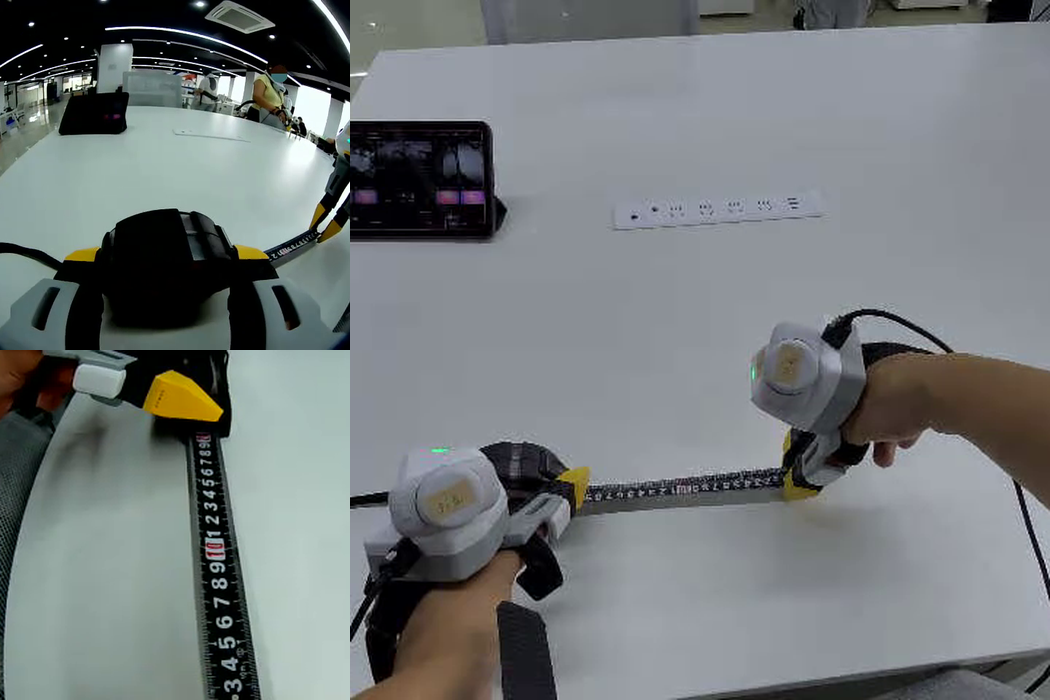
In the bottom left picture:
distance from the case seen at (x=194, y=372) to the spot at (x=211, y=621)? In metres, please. 0.164m
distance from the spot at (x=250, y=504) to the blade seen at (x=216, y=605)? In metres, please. 0.075m
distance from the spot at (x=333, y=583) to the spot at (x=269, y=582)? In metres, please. 0.035m
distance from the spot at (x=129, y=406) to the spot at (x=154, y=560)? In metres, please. 0.197m
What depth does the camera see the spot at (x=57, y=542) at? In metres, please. 0.204m
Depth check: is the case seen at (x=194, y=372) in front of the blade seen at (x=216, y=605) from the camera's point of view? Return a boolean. false
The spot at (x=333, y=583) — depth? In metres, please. 0.128m
